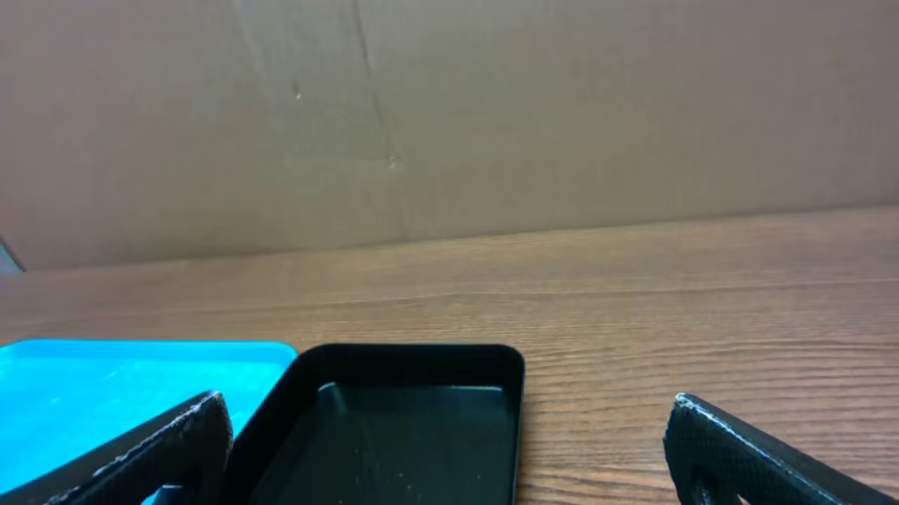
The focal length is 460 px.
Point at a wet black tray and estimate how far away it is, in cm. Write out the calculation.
Location: (382, 427)
Edges: (247, 425), (519, 425)
Size in the image = 519 - 247 = 272 px
Actual size ≈ 18.8 cm
Distance from the camera = focal length · actual size / size in the image = 460 · 18.8 / 272 = 31.8 cm
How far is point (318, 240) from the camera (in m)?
0.682
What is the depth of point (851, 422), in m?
0.286
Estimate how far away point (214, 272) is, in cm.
67.6
